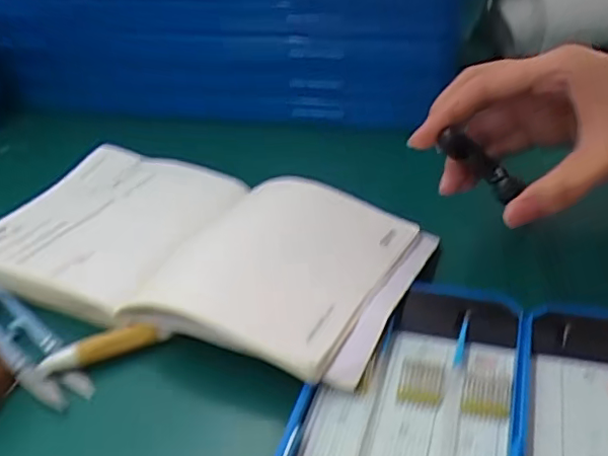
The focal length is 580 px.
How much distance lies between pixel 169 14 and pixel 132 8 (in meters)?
0.035

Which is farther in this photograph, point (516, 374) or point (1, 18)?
point (1, 18)

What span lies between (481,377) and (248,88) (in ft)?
1.067

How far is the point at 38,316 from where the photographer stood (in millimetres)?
311

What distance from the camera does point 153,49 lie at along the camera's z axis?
0.495 metres

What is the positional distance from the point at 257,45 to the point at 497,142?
225mm

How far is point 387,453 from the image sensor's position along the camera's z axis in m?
0.221

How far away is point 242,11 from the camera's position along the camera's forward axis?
0.456 metres

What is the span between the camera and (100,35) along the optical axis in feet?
1.671

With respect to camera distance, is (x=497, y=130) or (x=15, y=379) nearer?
(x=15, y=379)

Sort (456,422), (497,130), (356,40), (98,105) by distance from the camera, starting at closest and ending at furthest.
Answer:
(456,422), (497,130), (356,40), (98,105)

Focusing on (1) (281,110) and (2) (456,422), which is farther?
(1) (281,110)

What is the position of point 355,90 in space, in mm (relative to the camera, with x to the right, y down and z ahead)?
(40, -106, 456)

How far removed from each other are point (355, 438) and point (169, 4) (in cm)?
36.9

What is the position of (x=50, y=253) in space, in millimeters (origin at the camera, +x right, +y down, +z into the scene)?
(-139, 15, 334)

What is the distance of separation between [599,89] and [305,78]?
0.806 ft

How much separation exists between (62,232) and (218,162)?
0.177m

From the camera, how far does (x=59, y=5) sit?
50.8cm

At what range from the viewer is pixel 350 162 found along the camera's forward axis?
1.537 ft

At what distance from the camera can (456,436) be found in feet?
0.731

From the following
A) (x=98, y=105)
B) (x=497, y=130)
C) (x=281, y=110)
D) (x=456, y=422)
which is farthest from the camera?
(x=98, y=105)

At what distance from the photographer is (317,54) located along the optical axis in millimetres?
455

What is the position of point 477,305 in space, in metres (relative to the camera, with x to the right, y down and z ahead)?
(0.083, 0.037, 0.271)
